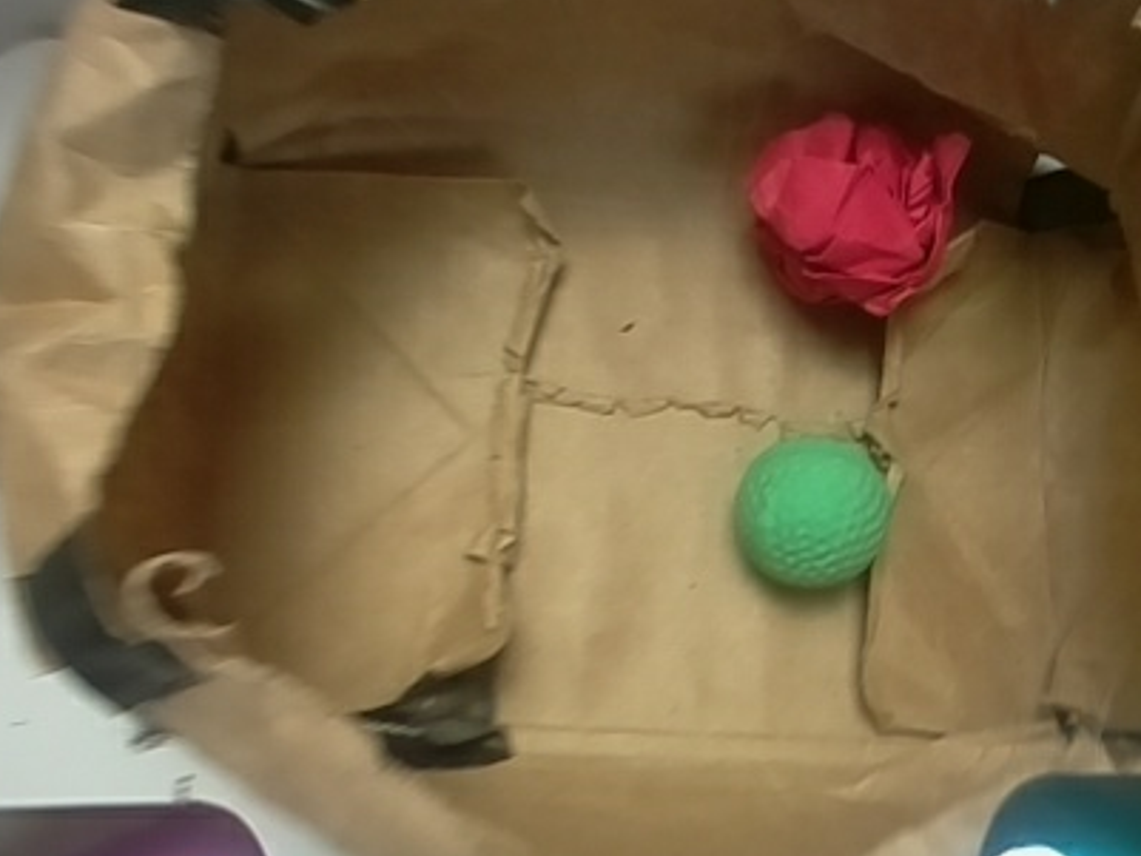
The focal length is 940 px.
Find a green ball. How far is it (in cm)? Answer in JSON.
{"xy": [815, 501], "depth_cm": 23.4}
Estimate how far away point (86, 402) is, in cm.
14.5
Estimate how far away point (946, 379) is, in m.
0.270
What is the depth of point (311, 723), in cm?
13.1
